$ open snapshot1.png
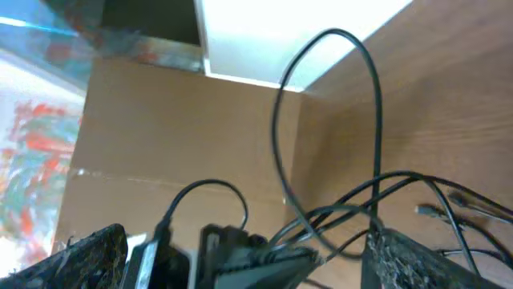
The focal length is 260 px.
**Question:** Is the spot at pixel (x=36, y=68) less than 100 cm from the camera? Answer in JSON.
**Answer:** {"value": false}

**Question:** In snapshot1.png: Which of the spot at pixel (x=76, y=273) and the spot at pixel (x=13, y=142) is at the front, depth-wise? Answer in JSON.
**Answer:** {"value": "spot at pixel (x=76, y=273)"}

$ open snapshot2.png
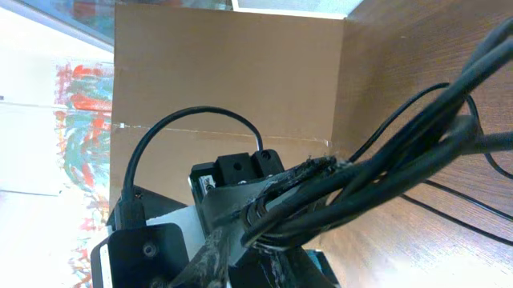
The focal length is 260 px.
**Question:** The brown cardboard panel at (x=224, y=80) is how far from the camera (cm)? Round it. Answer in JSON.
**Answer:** {"value_cm": 86}

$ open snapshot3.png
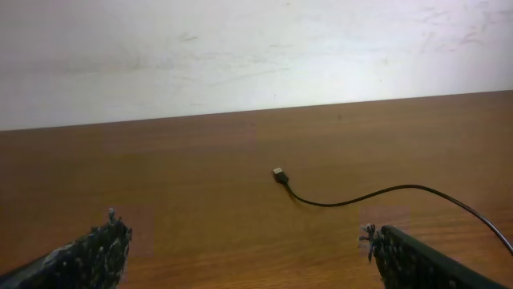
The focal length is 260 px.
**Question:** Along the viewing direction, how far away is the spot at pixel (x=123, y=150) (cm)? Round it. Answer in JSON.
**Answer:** {"value_cm": 48}

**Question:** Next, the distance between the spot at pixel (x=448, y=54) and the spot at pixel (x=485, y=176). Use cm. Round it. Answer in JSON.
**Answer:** {"value_cm": 38}

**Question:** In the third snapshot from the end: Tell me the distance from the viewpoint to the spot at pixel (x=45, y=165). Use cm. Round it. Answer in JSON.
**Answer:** {"value_cm": 219}

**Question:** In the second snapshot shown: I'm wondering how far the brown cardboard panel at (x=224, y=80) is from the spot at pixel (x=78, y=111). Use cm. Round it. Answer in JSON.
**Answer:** {"value_cm": 210}

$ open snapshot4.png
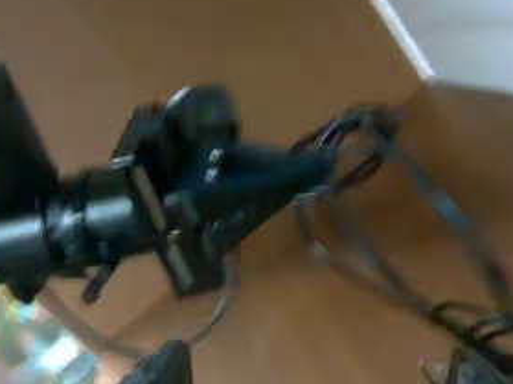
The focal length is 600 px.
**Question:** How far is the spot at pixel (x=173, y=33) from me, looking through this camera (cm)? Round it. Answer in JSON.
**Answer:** {"value_cm": 102}

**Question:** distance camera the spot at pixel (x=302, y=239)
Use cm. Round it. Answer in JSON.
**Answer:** {"value_cm": 95}

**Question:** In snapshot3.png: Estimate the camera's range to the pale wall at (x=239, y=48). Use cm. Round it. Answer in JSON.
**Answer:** {"value_cm": 56}

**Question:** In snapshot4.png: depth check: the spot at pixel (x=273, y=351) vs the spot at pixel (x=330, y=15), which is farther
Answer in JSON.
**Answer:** {"value": "spot at pixel (x=330, y=15)"}

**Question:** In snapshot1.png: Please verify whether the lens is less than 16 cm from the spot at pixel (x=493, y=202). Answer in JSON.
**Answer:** {"value": false}

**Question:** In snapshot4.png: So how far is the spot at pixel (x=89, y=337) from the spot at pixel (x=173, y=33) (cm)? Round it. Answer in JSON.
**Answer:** {"value_cm": 56}

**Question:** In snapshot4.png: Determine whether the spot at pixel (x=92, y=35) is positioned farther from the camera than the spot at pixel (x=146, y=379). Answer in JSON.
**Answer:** {"value": true}

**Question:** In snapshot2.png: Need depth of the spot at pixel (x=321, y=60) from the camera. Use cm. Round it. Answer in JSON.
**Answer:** {"value_cm": 85}

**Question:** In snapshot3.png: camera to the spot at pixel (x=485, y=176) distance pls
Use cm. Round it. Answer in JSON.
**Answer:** {"value_cm": 38}

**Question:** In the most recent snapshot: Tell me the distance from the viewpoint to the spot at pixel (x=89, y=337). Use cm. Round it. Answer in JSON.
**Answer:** {"value_cm": 112}

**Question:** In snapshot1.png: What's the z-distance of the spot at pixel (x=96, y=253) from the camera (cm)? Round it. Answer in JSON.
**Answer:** {"value_cm": 8}

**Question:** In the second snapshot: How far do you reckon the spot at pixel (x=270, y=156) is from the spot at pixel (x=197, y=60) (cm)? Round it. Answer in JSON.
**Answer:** {"value_cm": 74}

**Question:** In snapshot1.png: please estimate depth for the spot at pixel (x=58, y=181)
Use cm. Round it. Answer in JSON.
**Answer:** {"value_cm": 220}

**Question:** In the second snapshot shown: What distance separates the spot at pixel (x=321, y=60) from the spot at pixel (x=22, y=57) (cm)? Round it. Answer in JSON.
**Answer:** {"value_cm": 248}

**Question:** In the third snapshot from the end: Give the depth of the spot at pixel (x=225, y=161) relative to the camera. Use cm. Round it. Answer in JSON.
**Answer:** {"value_cm": 19}

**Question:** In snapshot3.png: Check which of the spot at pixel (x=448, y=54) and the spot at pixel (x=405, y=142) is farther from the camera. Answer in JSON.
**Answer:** {"value": "spot at pixel (x=448, y=54)"}

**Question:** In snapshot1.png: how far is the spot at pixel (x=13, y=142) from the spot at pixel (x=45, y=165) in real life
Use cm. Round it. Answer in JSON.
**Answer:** {"value_cm": 32}

